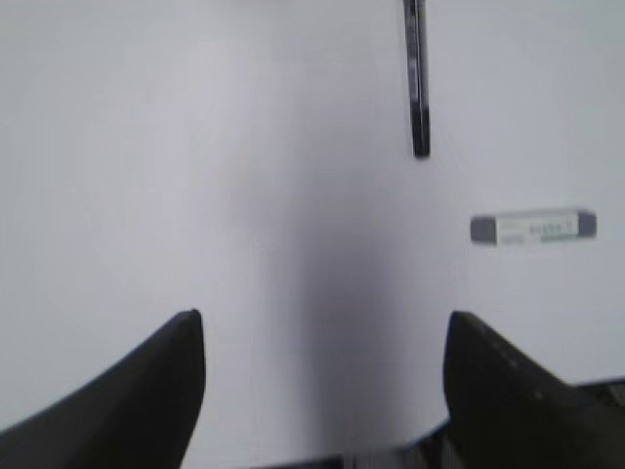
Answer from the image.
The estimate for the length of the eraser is 0.067 metres.
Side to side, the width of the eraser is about 0.018 metres.
